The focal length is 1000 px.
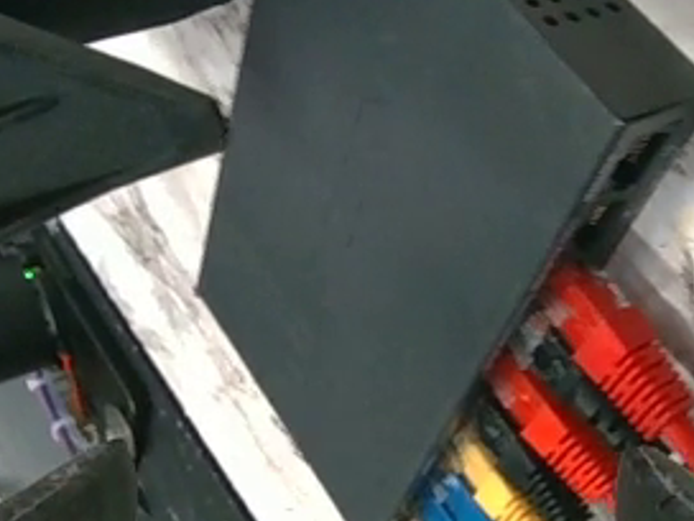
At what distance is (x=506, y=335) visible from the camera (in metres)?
0.191

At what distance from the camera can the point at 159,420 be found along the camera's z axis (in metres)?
0.466

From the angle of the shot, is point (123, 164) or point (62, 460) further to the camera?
point (62, 460)

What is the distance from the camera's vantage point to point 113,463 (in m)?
0.140

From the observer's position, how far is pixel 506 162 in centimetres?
17.6

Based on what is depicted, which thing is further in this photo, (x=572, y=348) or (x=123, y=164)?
(x=123, y=164)

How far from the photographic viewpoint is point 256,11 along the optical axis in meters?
0.232

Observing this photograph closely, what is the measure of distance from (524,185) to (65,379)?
46.4 centimetres

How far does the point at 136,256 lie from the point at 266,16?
0.216 meters

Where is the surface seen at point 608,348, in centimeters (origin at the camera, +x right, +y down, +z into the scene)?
(4.8, 1.6, 17.9)

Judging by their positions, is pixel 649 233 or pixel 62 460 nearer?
pixel 649 233

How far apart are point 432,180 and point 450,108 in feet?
0.053

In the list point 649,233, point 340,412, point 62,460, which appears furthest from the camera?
point 62,460

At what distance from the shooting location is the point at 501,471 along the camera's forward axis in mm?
216

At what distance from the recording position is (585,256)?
189mm

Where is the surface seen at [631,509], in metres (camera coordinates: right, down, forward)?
(0.039, 0.034, 0.132)

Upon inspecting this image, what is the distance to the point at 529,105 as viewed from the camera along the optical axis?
0.167 meters

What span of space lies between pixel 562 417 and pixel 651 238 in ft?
0.132

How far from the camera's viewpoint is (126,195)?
0.412 m

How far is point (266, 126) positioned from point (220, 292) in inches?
2.67

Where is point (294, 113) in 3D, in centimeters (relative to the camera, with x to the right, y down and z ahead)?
(-1.1, -3.3, 23.2)

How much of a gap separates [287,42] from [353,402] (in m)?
0.087

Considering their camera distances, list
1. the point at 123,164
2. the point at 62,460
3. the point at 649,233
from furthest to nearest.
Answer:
the point at 62,460 → the point at 123,164 → the point at 649,233
